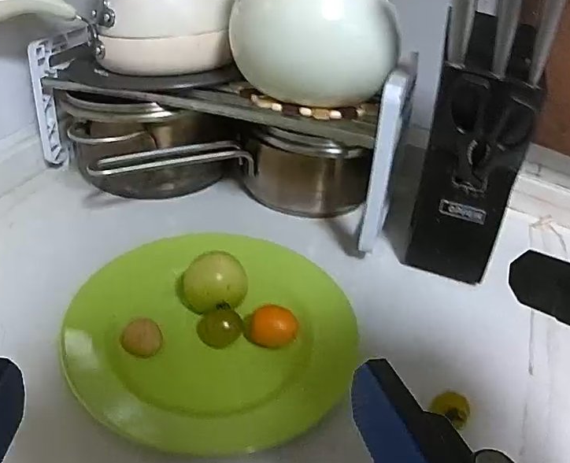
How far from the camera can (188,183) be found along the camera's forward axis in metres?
0.520

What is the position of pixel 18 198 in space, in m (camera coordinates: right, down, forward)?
(-0.307, -0.039, 0.501)

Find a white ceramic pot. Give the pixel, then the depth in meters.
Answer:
(312, 31), 0.359 meters

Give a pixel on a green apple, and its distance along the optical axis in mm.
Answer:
(214, 281), 359 mm

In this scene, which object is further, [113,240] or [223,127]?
[223,127]

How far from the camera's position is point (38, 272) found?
15.83 inches

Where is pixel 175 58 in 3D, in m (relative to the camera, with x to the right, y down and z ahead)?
(-0.102, -0.170, 0.445)

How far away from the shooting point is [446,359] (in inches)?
14.40

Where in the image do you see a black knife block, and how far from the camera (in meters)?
(468, 165), 0.394 meters

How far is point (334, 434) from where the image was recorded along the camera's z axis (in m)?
0.304

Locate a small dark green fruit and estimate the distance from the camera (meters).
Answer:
(220, 327), 0.342 meters

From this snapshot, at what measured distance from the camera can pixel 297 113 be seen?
412mm

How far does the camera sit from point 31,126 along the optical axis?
530mm

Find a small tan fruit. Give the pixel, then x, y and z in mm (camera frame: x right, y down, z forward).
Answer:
(142, 336), at (-99, 75, 326)

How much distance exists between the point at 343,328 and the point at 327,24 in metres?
0.234

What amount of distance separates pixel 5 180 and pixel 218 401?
0.383 meters

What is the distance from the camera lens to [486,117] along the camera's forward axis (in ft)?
1.141

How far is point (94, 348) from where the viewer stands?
1.060 feet

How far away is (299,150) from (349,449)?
27.4 cm

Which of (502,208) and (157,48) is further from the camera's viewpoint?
(157,48)

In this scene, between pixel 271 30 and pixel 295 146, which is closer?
pixel 271 30

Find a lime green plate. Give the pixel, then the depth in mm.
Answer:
[193,409], 302 mm

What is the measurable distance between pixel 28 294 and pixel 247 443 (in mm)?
239
